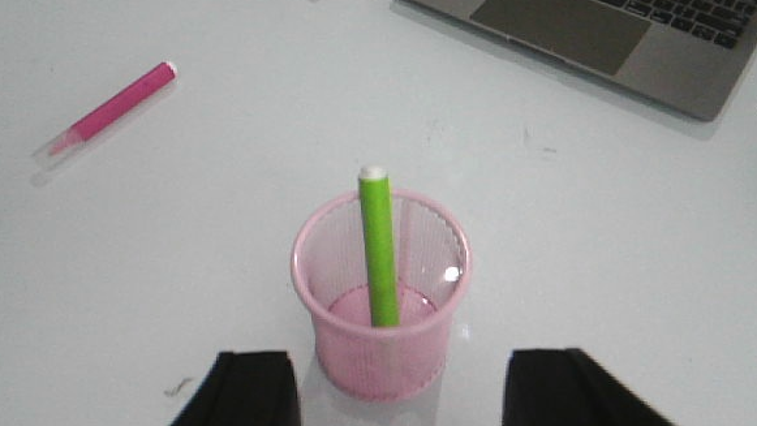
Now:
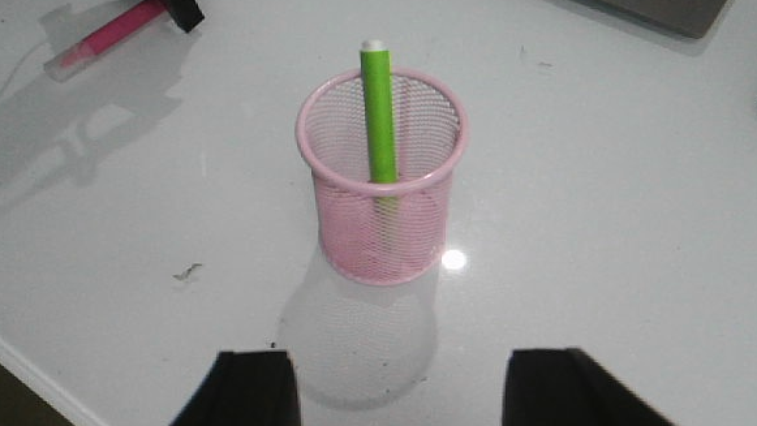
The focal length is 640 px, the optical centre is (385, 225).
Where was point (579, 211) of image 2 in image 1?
[587, 319]
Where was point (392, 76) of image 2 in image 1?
[392, 198]
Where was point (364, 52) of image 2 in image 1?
[362, 180]
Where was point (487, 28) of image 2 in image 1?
[490, 108]
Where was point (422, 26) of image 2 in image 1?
[423, 106]
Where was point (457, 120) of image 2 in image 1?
[460, 247]
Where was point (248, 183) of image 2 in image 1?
[241, 285]
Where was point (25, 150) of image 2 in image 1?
[10, 249]
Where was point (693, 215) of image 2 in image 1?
[707, 324]
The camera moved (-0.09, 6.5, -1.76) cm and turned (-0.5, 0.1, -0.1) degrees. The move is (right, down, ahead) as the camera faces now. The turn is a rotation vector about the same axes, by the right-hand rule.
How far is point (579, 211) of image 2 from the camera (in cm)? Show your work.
Match in image 1: (587, 319)
Lens distortion: small
With the camera's turn undone = (587, 319) rotated by (0.5, -0.1, 0.1) degrees = (585, 314)
Shift in y = 314 − 211 = 103 px
Pixels from centre = 314 − 225 = 89 px
Depth = (focal length × move down − pixels from centre × move ahead) / shift = (640 × 6.5 − 89 × (-1.76)) / 103 = (4160 − (-156.64)) / 103 = 4316.64 / 103 = 41.9 cm
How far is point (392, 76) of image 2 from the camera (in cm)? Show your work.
Match in image 1: (392, 198)
Lens distortion: small
With the camera's turn undone = (392, 198) rotated by (0.5, -0.1, 0.1) degrees = (391, 192)
Shift in y = 192 − 76 = 116 px
Pixels from centre = 192 − 225 = -33 px
Depth = (focal length × move down − pixels from centre × move ahead) / shift = (640 × 6.5 − (-33) × (-1.76)) / 116 = (4160 − 58.08) / 116 = 4101.92 / 116 = 35.4 cm
